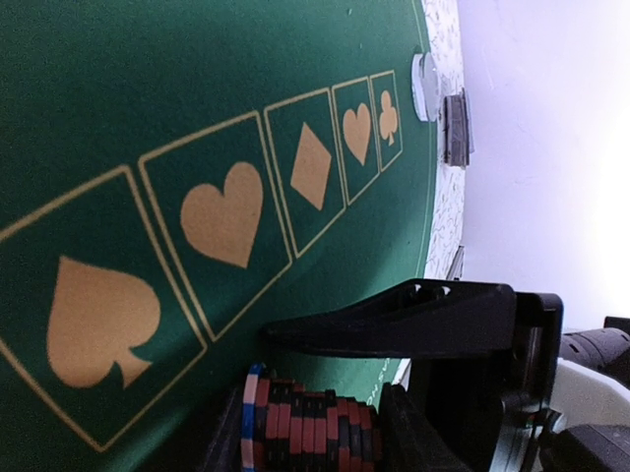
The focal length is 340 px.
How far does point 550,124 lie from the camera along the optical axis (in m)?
0.512

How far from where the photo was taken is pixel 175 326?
0.079m

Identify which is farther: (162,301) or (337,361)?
(337,361)

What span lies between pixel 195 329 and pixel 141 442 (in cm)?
3.6

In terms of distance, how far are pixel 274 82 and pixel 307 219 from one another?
0.170 feet

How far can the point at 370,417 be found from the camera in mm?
88

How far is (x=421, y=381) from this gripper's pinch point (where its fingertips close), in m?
0.066

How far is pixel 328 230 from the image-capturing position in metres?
0.142

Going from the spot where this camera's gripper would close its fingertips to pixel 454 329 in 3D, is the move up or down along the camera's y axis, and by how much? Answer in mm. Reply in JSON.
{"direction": "up", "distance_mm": 23}

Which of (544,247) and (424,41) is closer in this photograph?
(424,41)

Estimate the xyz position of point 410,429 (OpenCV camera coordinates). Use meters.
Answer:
(0.023, 0.045, 0.065)

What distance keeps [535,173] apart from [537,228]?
0.117 m

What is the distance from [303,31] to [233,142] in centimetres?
5.6

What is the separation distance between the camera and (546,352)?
0.092 metres

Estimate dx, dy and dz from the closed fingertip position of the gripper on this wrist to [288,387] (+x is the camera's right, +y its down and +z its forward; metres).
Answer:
(-0.007, -0.005, -0.001)

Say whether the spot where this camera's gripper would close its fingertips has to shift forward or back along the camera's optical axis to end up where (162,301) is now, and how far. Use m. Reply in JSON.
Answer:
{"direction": "back", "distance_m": 0.019}

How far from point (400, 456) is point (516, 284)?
29.32 inches

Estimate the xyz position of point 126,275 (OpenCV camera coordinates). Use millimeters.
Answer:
(-41, 10, 66)

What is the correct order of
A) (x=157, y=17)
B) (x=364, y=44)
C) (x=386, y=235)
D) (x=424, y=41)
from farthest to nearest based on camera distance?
1. (x=424, y=41)
2. (x=386, y=235)
3. (x=364, y=44)
4. (x=157, y=17)

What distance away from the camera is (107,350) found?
0.062m

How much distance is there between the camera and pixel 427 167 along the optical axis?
0.956 feet

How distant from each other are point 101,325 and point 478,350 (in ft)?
0.328

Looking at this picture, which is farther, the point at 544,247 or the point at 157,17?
the point at 544,247

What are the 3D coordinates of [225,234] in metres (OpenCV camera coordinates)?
(-0.024, 0.001, 0.091)

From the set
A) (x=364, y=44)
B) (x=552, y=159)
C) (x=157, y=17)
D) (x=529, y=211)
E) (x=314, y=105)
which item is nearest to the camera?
(x=157, y=17)

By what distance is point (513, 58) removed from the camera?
1.663 ft

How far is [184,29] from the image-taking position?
68 mm
